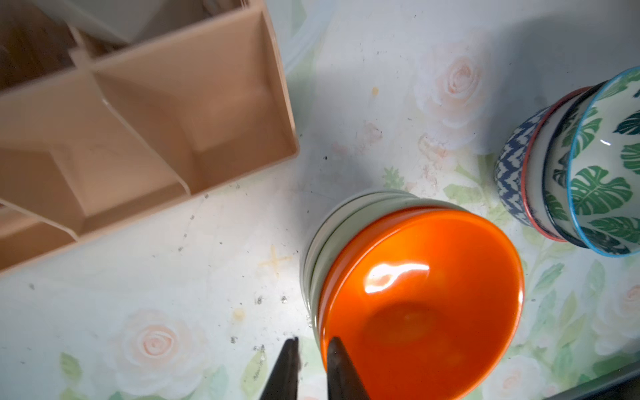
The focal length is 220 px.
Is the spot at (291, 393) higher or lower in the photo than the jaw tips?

In the photo, the spot at (291, 393) appears lower than the jaw tips.

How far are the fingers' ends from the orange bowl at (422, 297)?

8.4 centimeters from the fingertips.

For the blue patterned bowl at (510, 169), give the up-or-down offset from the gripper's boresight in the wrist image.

Shift 3.1 centimeters up to line up.

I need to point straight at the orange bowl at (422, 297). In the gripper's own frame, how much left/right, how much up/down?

Shift 6.9 centimeters right and 2.3 centimeters down.

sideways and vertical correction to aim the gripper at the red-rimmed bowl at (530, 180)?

Roughly 16.8 centimeters right and 2.9 centimeters up.

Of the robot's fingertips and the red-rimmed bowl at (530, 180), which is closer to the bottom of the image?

The robot's fingertips are nearer the bottom of the image than the red-rimmed bowl at (530, 180).

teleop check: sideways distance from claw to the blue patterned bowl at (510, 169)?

16.8 centimeters right, more or less.

